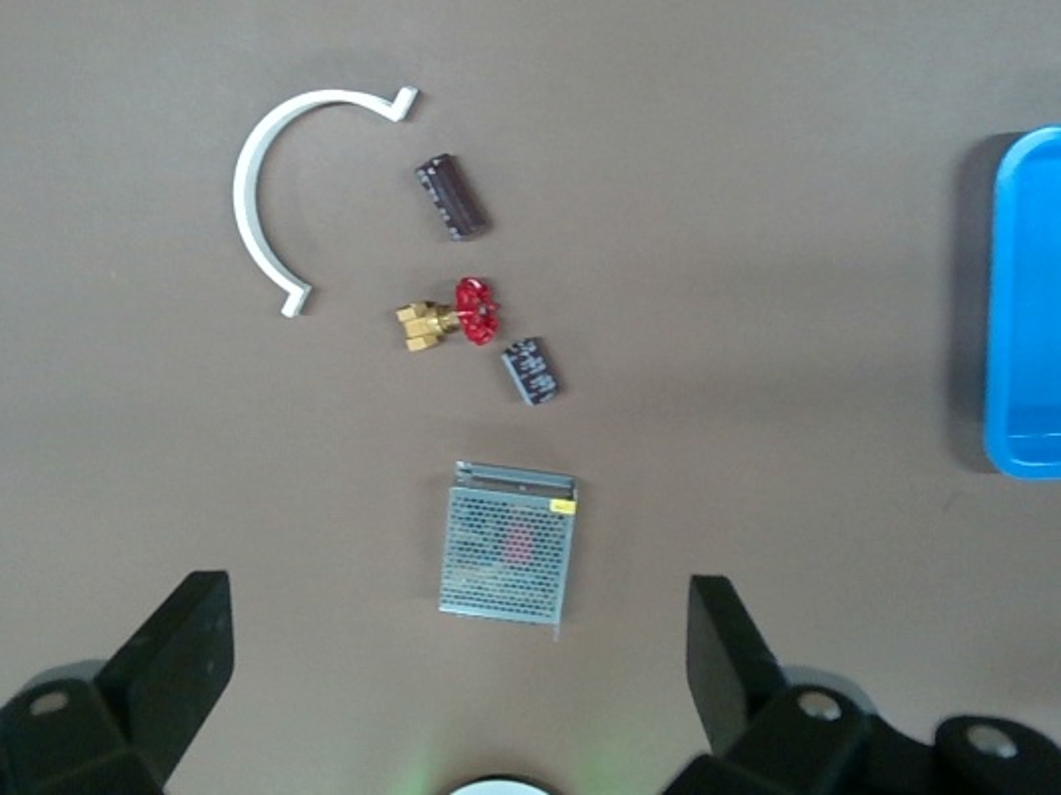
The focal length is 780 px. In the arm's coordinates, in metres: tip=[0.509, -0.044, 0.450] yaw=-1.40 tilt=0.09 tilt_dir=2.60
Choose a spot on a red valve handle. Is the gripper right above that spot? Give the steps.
Red valve handle: at (476, 310)
Spot straight below the gripper: (527, 314)
Error right in the image ≈ -0.036 m
Error up in the image ≈ 0.009 m
Image right, in the arm's axes = (cos(yaw), sin(yaw)) = (cos(-1.40), sin(-1.40)) = (0.170, -0.985)
Image up, in the arm's axes = (-sin(yaw), cos(yaw)) = (0.985, 0.170)
Move = error right × image right + error up × image up = -0.036 × (0.170, -0.985) + 0.009 × (0.985, 0.170) = (0.003, 0.037) m
New position = tip + move = (0.509, -0.044) + (0.003, 0.037) = (0.512, -0.007) m
Length of the move = √(0.003² + 0.037²) = 0.037 m
Lined up (within 0.02 m)? 0.037 ≥ 0.02, so no
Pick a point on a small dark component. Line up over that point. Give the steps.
Small dark component: at (442, 176)
Spot straight below the gripper: (527, 314)
Error right in the image ≈ -0.061 m
Error up in the image ≈ 0.108 m
Image right, in the arm's axes = (cos(yaw), sin(yaw)) = (cos(-1.40), sin(-1.40)) = (0.170, -0.985)
Image up, in the arm's axes = (-sin(yaw), cos(yaw)) = (0.985, 0.170)
Move = error right × image right + error up × image up = -0.061 × (0.170, -0.985) + 0.108 × (0.985, 0.170) = (0.096, 0.078) m
New position = tip + move = (0.509, -0.044) + (0.096, 0.078) = (0.605, 0.034) m
Length of the move = √(0.096² + 0.078²) = 0.124 m
Lined up to begin with (within 0.02 m)? 0.124 ≥ 0.02, so no
